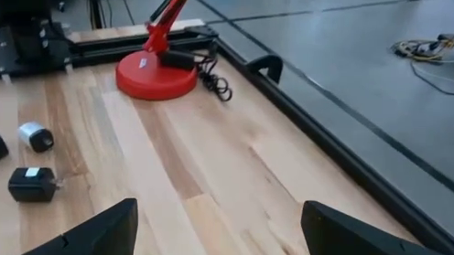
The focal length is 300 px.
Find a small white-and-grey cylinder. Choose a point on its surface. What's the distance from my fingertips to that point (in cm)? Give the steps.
Where the fingertips would meet: pixel (222, 212), depth ≈ 10.9 cm
Small white-and-grey cylinder: pixel (36, 136), depth ≈ 38.6 cm
Ahead = object depth - fingertip depth = 38.6 - 10.9 = 27.7 cm
Right of the fingertips ≈ -21.5 cm
Down from the fingertips ≈ -5.1 cm
Straight-line distance = √(ahead² + right² + down²) = √(27.7² + (-21.5)² + (-5.1)²) = 35.4 cm
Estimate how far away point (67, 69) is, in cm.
55.3
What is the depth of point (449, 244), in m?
0.31
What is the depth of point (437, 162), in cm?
190.8
